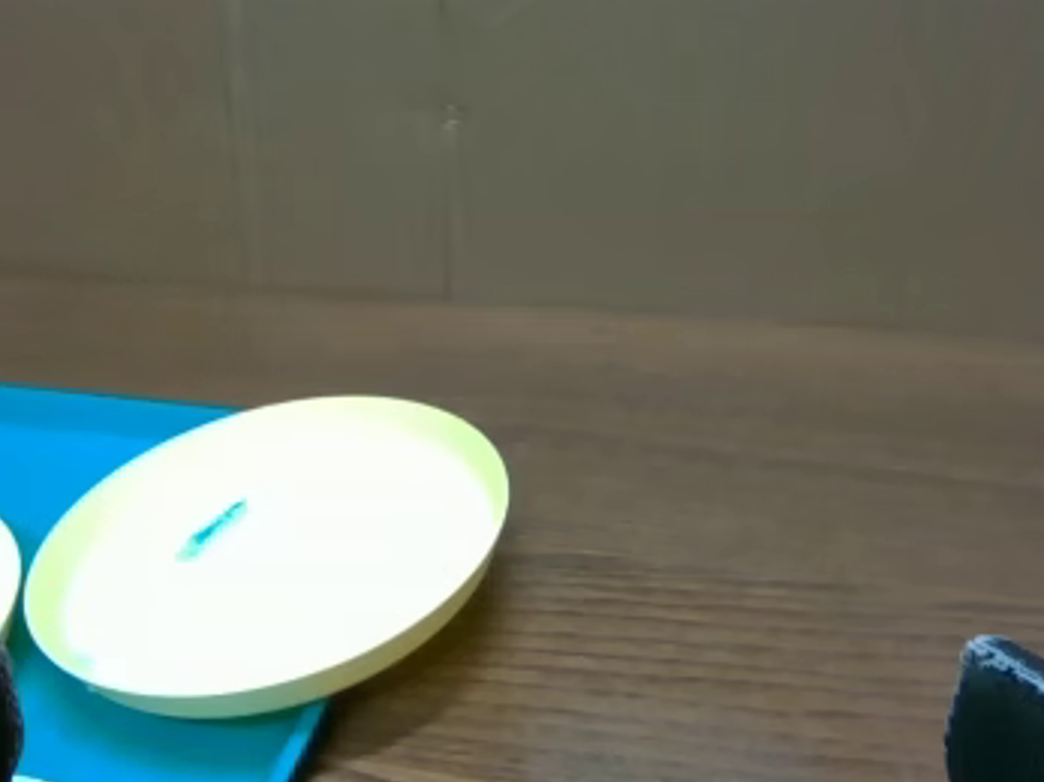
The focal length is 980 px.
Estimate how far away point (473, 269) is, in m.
0.65
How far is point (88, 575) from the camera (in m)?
0.38
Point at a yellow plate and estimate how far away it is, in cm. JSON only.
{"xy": [269, 554], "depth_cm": 39.9}
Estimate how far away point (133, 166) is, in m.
0.68
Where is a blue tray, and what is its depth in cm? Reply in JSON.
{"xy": [1, 443], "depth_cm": 49.5}
